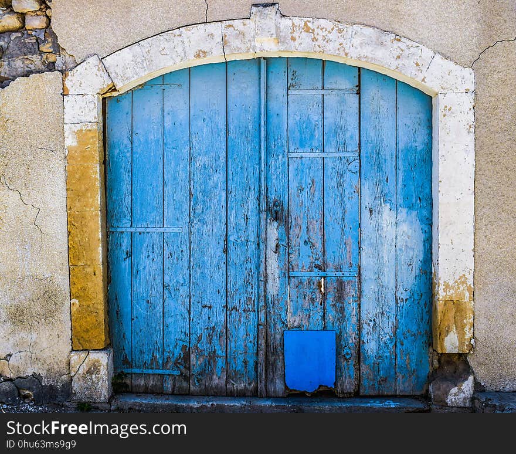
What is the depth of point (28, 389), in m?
2.65
